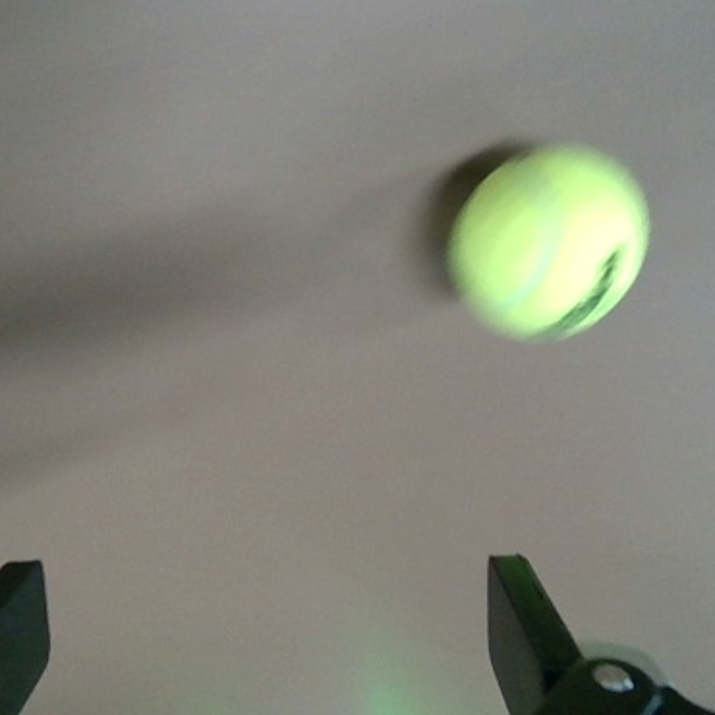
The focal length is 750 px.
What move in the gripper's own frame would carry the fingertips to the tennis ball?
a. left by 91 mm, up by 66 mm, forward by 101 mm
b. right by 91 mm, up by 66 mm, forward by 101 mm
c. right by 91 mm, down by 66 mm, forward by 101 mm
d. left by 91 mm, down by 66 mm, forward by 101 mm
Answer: b.
